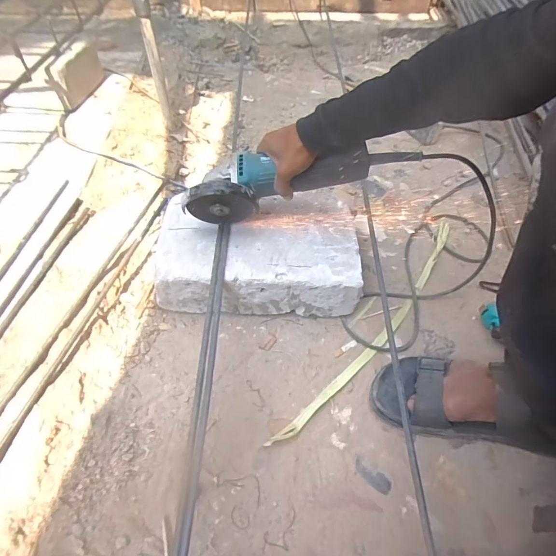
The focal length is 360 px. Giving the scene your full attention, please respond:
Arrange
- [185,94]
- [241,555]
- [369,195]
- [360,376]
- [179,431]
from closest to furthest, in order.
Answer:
[241,555]
[179,431]
[360,376]
[369,195]
[185,94]

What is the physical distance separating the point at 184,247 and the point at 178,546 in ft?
1.245

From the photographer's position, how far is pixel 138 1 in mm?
732

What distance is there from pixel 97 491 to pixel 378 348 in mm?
421

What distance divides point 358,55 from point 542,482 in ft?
4.339

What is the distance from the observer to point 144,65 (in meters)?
1.087

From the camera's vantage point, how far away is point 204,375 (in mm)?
447

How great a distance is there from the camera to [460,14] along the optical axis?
1.208 metres

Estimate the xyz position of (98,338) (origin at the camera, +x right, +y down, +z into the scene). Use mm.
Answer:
(-269, 91, 546)

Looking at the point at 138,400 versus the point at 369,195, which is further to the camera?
the point at 369,195

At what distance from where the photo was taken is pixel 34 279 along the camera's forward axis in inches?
22.63

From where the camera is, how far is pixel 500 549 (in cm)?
40.9

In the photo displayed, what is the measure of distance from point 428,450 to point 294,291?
27.9 centimetres

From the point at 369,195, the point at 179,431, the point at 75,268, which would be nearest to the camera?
the point at 179,431

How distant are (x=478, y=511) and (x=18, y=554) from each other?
51.4 cm

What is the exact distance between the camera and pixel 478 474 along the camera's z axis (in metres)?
0.464

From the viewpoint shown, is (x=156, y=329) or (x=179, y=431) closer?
(x=179, y=431)

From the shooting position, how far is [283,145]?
1.622 ft

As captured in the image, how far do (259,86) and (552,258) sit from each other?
1122 mm

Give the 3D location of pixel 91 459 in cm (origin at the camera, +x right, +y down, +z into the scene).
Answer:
(-22.9, 22.3, 44.9)

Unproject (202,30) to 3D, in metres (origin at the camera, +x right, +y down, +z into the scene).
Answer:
(-0.270, -0.885, 1.302)

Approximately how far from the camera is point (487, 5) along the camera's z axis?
1192mm

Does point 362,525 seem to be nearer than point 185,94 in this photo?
Yes
